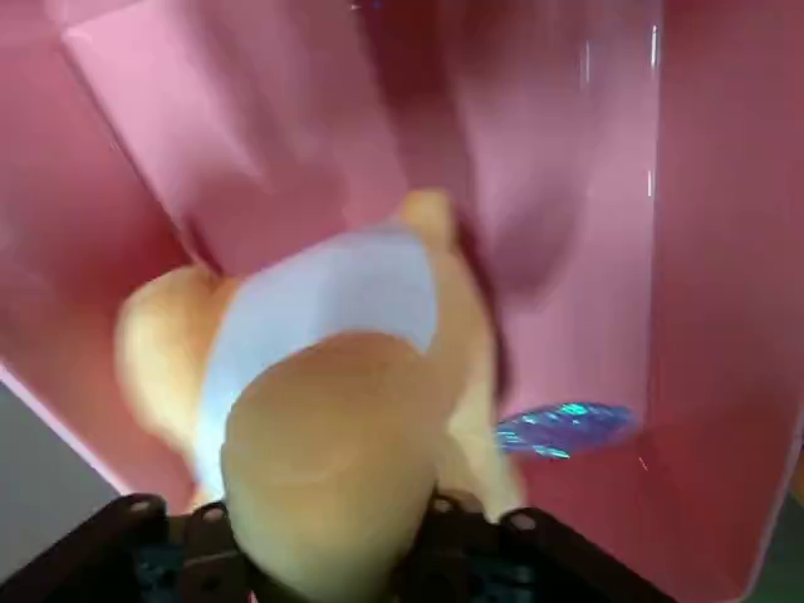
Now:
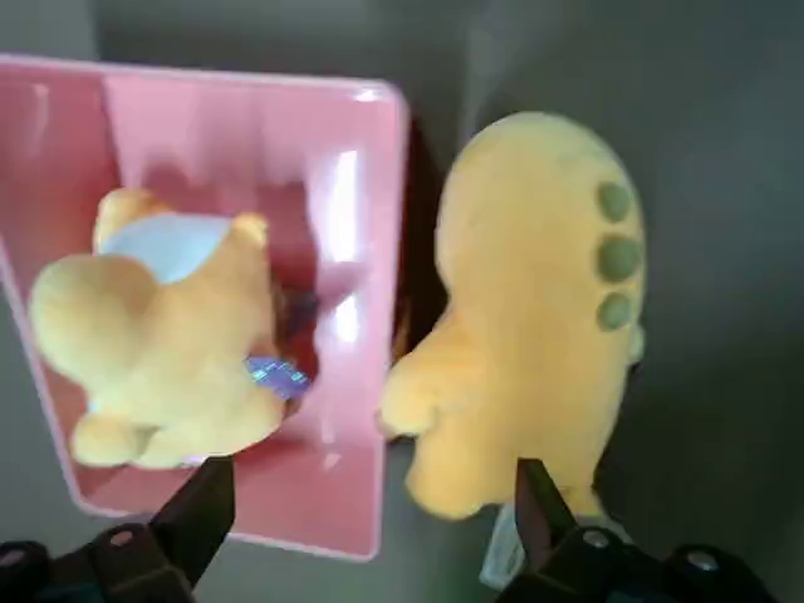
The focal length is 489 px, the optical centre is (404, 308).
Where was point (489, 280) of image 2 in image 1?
out of view
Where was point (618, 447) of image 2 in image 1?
out of view
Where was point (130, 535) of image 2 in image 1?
on the gripper
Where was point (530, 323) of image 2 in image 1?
out of view
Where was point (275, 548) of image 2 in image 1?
hidden
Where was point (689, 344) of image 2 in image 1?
out of view
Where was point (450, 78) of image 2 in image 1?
out of view
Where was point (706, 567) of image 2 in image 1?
on the gripper
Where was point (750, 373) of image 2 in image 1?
out of view
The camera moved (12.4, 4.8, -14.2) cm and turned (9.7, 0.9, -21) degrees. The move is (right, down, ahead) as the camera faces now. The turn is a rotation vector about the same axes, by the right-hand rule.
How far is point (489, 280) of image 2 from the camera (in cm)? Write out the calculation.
In image 1: out of view, so can't triangulate
Depth by eye ≈ 24.8 cm
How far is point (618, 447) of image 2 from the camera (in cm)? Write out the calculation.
In image 1: out of view, so can't triangulate
Depth by eye ≈ 39.7 cm
